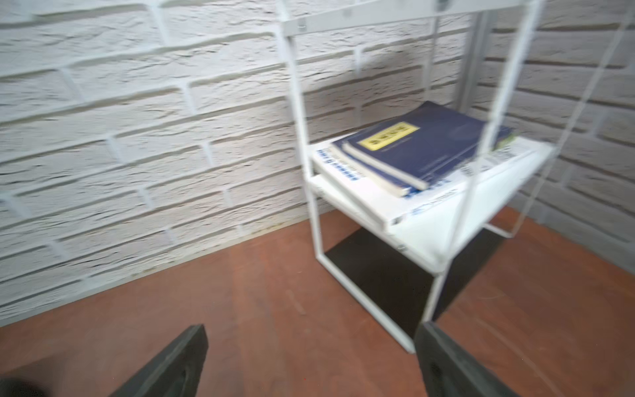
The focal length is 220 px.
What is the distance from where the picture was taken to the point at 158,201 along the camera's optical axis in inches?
16.93

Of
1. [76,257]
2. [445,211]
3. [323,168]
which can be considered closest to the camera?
[445,211]

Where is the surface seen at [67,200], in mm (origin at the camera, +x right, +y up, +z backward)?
(-422, 4, -381)

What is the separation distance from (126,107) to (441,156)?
17.80 inches

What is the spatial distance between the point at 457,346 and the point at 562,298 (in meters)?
0.413

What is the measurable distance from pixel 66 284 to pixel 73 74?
38.8 cm

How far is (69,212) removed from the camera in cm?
39.0

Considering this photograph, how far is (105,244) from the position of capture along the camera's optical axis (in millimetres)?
436

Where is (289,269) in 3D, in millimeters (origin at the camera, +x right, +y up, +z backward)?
(-45, -119, -430)

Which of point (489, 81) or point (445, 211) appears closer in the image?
point (445, 211)

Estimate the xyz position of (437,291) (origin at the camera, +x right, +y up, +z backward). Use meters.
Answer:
(0.124, -0.082, -0.221)

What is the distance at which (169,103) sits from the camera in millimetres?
361

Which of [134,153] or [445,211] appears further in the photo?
[134,153]

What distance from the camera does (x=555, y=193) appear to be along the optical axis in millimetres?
433

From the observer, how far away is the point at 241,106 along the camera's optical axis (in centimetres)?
39.8

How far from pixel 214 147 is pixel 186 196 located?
11.0 cm

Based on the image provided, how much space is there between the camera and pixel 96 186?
384mm

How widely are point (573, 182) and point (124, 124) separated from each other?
2.571 feet

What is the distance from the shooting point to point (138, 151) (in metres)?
0.378

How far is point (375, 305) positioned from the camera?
1.145ft

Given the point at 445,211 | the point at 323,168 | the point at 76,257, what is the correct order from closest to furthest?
1. the point at 445,211
2. the point at 323,168
3. the point at 76,257

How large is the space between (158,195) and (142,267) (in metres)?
0.173

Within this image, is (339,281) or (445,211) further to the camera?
(339,281)
